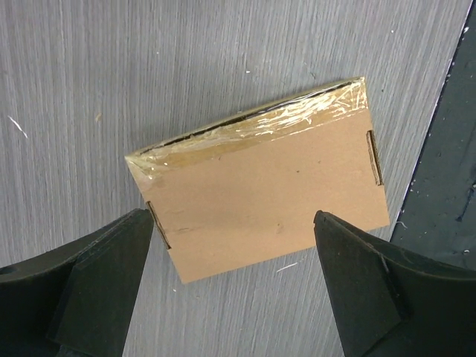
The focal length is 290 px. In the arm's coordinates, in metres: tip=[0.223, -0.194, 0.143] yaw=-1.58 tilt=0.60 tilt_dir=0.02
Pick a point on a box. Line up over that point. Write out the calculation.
Box: pixel (235, 189)
Spot straight below the gripper: (235, 169)
Offset right in the image ≈ -0.001 m
Offset up in the image ≈ -0.018 m
Image right, in the arm's axes = (cos(yaw), sin(yaw)) = (cos(-1.58), sin(-1.58)) = (-0.009, -1.000)
Image up, in the arm's axes = (-sin(yaw), cos(yaw)) = (1.000, -0.009)
Move = offset right × image right + offset up × image up = -0.001 × (-0.009, -1.000) + (-0.018) × (1.000, -0.009) = (-0.018, 0.001) m
New position = tip + move = (0.223, -0.194) + (-0.018, 0.001) = (0.205, -0.193) m
Distance to move = √((-0.018)² + 0.001²) = 0.018 m
Lined up to begin with (within 0.02 m)? 0.018 < 0.02, so yes
